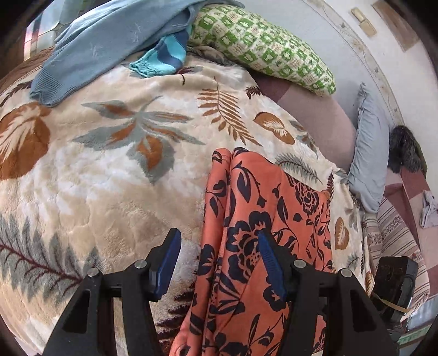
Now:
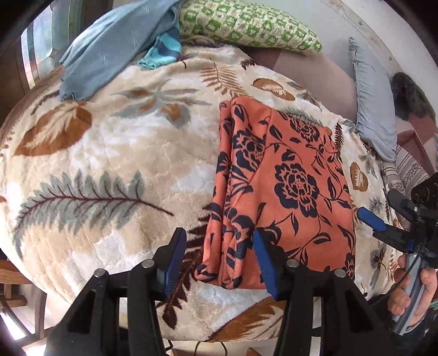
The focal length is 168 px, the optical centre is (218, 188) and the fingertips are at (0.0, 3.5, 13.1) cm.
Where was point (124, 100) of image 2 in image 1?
[96, 117]
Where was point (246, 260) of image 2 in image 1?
out of view
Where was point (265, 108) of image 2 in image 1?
[275, 169]
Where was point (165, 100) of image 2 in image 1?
[146, 128]
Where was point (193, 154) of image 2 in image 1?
[169, 224]
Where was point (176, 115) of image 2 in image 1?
[155, 159]
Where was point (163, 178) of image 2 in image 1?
[126, 261]
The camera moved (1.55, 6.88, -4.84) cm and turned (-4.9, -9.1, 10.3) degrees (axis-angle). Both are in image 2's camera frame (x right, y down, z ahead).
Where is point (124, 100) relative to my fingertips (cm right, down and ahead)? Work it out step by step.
Match in image 1: (96, 117)
Lens distortion: too large to triangulate
Depth by eye ≈ 20.9 cm
Right of the camera ≈ -14.9 cm
Down from the camera ≈ -14.0 cm
Offset = (right, down, depth) − fingertips = (-14.9, -14.0, 20.9) − (0.0, 3.5, 13.1) = (-14.9, -17.5, 7.8) cm
Would closing now pinch that exact spot? no
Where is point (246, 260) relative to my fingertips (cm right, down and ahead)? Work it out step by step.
Match in image 1: out of view, so can't triangulate
Depth by eye ≈ 11.9 cm
Right of the camera ≈ 2.1 cm
Down from the camera ≈ 5.5 cm
Offset = (right, down, depth) − fingertips = (2.1, 5.5, 11.9) − (0.0, 3.5, 13.1) = (2.1, 2.0, -1.2) cm
Would closing now pinch that exact spot? maybe
